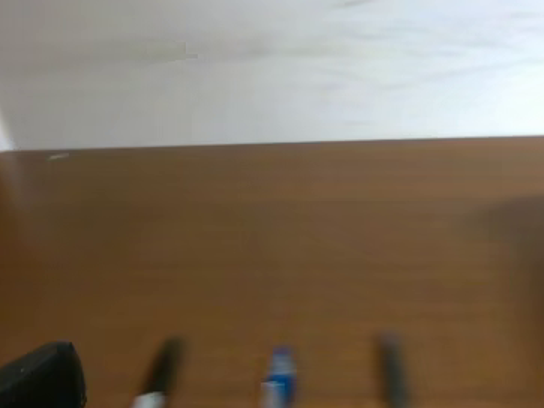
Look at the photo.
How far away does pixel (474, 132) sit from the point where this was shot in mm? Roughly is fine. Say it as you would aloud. Five hundred eighty-six millimetres.
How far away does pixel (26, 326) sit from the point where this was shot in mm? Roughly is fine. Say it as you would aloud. Three hundred ninety-four millimetres.
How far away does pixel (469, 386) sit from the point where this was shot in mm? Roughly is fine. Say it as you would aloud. Two hundred eighty-two millimetres.
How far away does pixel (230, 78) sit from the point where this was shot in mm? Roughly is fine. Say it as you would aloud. Six hundred nineteen millimetres.
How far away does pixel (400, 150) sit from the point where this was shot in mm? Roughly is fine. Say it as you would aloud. Five hundred eighty-one millimetres.
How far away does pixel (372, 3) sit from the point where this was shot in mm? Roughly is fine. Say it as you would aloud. Five hundred thirty-five millimetres.
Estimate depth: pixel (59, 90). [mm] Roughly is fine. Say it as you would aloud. Six hundred eighty millimetres.
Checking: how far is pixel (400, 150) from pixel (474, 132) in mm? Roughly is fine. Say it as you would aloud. Ninety-nine millimetres.
